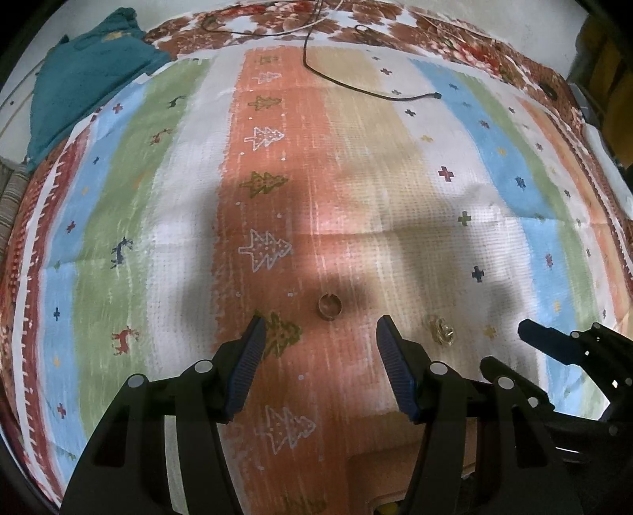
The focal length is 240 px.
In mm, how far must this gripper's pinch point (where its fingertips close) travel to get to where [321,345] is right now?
43

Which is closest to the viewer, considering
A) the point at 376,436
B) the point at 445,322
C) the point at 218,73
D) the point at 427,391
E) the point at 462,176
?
the point at 427,391

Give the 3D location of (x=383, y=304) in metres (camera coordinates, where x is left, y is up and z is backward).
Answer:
(-0.049, -0.033, -0.182)

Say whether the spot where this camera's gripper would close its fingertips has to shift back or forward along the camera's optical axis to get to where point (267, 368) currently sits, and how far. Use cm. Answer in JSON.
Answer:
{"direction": "forward", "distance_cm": 2.4}

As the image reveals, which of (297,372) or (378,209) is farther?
(378,209)

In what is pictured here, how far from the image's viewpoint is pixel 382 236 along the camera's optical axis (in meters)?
0.201

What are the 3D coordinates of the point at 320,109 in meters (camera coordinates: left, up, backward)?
(0.000, 0.181, -0.252)

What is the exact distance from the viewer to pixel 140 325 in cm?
15.7

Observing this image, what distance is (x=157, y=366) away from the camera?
0.482 ft

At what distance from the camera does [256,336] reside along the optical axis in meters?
0.107

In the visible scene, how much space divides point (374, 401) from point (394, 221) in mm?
149

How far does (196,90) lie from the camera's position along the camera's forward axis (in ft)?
0.855

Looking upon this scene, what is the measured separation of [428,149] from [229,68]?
33.1 cm

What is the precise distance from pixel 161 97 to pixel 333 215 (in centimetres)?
34.9

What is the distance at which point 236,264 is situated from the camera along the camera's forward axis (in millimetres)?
182

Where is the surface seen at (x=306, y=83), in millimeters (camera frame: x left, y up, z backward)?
(19, 244, -270)

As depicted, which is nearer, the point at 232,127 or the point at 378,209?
the point at 378,209

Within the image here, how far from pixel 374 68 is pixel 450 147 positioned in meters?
0.201

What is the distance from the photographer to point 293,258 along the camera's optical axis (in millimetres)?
188

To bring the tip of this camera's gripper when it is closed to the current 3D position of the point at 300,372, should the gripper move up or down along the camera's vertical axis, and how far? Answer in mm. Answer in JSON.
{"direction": "down", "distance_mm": 42}

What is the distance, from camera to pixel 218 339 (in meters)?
0.159

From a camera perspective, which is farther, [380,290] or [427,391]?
[380,290]

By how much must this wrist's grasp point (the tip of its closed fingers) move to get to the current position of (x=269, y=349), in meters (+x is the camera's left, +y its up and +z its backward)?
(0.036, -0.027, -0.030)

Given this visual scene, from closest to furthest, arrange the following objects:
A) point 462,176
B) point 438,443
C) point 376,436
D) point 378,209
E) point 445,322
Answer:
point 438,443 < point 376,436 < point 445,322 < point 378,209 < point 462,176

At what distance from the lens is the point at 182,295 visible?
16.8 cm

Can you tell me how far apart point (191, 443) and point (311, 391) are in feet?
0.394

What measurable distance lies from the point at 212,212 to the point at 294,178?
8.0cm
